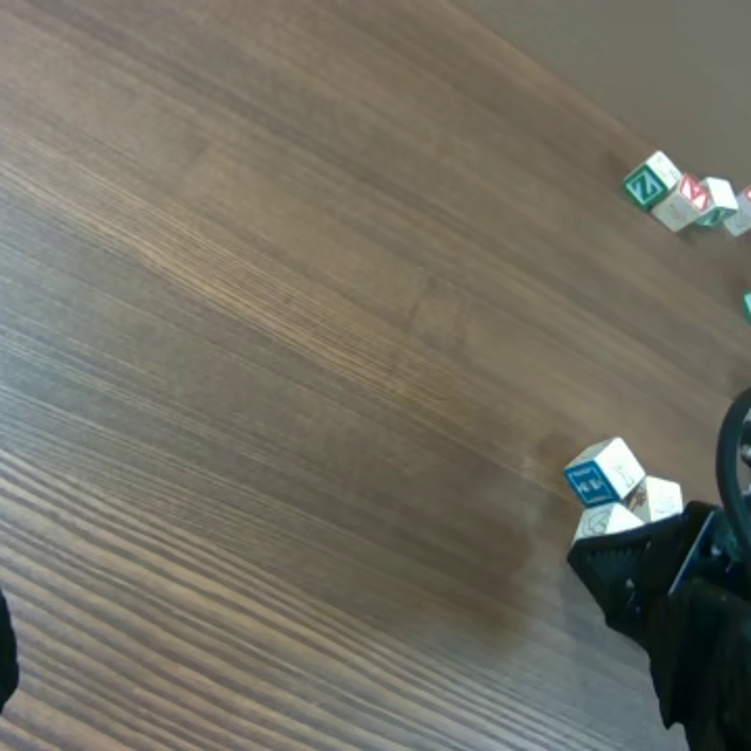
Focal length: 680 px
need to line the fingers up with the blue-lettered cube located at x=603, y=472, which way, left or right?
right
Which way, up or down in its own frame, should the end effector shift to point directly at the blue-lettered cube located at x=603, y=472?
down
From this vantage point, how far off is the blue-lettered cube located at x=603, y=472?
40.4 centimeters
